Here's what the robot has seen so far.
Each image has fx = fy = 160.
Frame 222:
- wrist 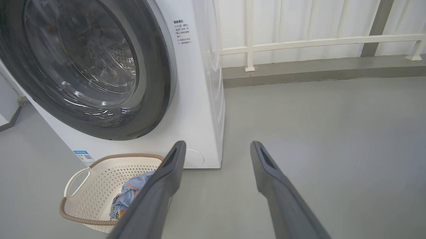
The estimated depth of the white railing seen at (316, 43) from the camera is 98.2 cm.
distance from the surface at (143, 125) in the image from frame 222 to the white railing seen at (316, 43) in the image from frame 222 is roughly 109.6 cm
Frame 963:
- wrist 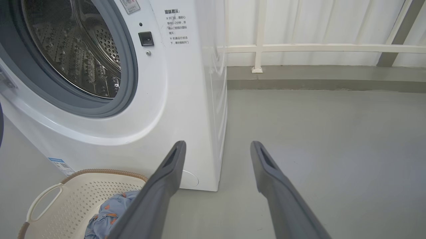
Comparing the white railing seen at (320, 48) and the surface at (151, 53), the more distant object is the white railing seen at (320, 48).
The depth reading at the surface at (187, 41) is 23.6 cm.
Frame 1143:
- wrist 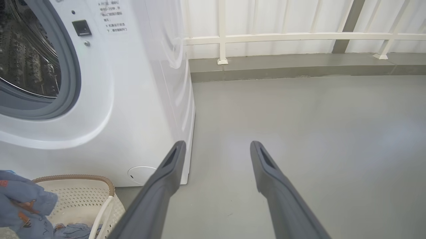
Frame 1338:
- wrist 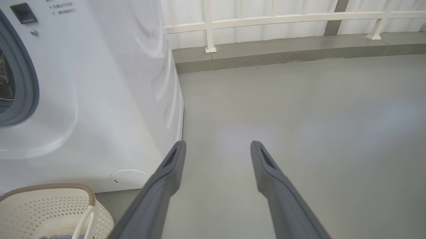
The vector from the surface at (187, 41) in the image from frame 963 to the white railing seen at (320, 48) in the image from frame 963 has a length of 94.8 cm.
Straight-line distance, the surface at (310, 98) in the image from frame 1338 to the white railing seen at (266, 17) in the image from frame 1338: 49.9 cm.
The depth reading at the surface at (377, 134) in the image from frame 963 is 63.2 cm.
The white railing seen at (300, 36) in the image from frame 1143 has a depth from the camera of 93.6 cm.
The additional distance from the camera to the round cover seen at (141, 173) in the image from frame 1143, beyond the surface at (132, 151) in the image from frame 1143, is 6.2 cm.
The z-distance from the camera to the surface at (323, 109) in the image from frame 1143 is 75.1 cm.
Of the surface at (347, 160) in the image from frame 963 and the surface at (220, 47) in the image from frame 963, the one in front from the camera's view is the surface at (220, 47) in the image from frame 963.
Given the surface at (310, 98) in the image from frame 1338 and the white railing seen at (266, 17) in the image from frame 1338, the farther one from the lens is the white railing seen at (266, 17) in the image from frame 1338.
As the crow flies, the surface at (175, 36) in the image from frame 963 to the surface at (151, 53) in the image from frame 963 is 6.2 cm.
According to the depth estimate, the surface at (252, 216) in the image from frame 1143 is 42.6 cm from the camera.
